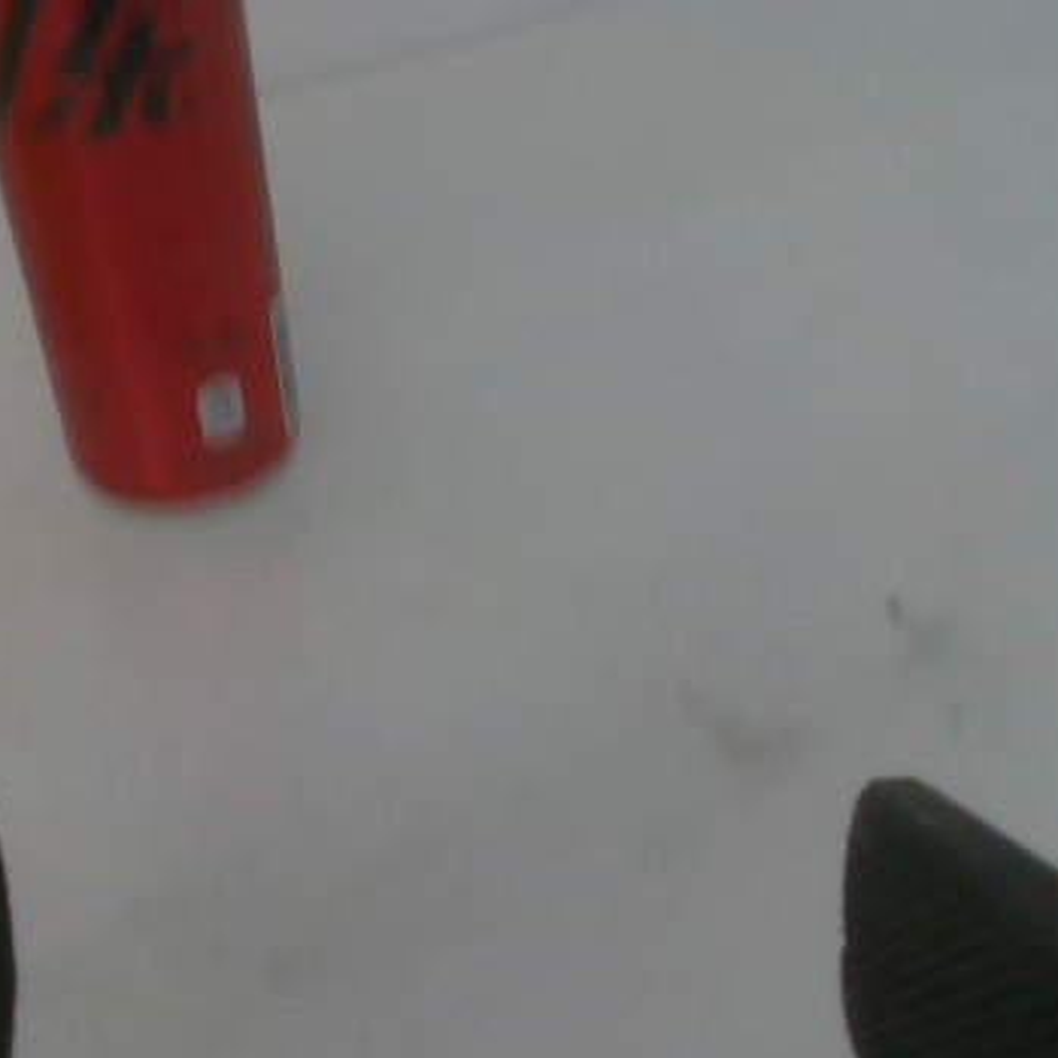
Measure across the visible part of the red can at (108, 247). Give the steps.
Actual size ≈ 5.2 cm
Edges: (20, 259), (272, 225)
Size in pixels = sqrt((272 - 20)^2 + (259 - 225)^2) = 254 px
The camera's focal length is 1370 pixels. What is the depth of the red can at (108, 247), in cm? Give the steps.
Distance = focal length * actual size / size in pixels = 1370 * 5.2 / 254 = 28.0 cm
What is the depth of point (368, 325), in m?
0.40
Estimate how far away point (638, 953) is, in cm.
22.6
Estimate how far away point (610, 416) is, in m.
0.35
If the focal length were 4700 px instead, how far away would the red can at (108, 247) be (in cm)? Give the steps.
Distance = focal length * actual size / size in pixels = 4700 * 5.2 / 254 = 96.2 cm
